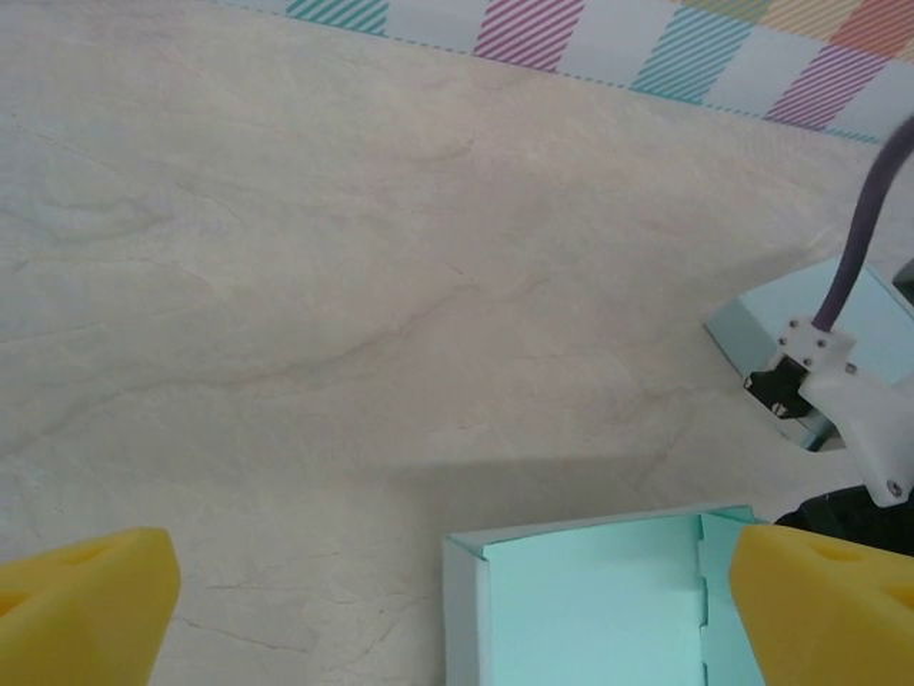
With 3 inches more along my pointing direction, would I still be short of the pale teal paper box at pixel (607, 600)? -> yes
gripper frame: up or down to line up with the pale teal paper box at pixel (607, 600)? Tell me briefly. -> It's down in the gripper's frame.
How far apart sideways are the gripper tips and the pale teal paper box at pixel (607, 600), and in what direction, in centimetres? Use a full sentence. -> The TCP must translate sideways to align with the pale teal paper box at pixel (607, 600), by 8.0 centimetres right.
